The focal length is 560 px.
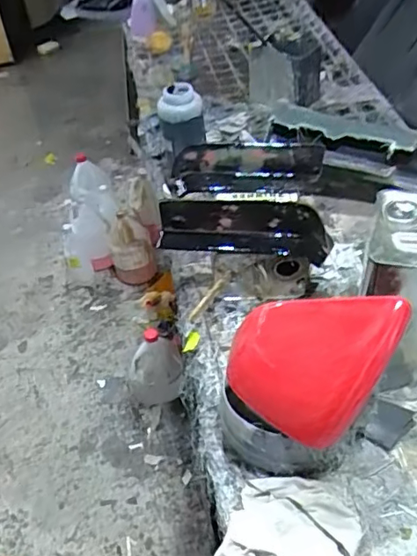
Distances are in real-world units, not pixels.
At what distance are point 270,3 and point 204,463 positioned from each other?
1733 mm

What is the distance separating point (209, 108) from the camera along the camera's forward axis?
1407 mm

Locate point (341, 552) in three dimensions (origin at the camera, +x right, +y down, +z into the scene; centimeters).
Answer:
(15.0, 30.9, 59.6)

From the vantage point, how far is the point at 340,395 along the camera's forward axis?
0.571 meters

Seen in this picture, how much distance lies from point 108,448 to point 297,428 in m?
1.080

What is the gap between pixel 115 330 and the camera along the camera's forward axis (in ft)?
6.136

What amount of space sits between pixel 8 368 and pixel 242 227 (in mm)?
1229

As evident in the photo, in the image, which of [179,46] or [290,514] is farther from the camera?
[179,46]

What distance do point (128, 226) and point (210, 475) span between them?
1287mm

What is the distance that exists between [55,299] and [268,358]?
1.524m

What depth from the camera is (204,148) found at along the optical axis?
0.970m

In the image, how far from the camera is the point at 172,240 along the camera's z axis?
896 millimetres

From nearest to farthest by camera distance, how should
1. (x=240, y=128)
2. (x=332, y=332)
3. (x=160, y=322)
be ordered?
(x=332, y=332), (x=240, y=128), (x=160, y=322)

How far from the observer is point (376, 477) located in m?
0.680

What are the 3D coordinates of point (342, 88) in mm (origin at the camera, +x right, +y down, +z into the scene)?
(336, -472, 1439)

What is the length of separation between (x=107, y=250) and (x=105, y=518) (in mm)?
952

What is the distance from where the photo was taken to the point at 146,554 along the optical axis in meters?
1.333

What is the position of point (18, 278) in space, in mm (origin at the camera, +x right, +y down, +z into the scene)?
(-726, 2, 2151)

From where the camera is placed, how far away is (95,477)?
1.491 m

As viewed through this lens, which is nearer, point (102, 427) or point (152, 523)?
point (152, 523)

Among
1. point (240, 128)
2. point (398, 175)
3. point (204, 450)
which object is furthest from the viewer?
point (240, 128)

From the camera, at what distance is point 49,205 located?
2408 millimetres

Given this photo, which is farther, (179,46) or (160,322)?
(160,322)
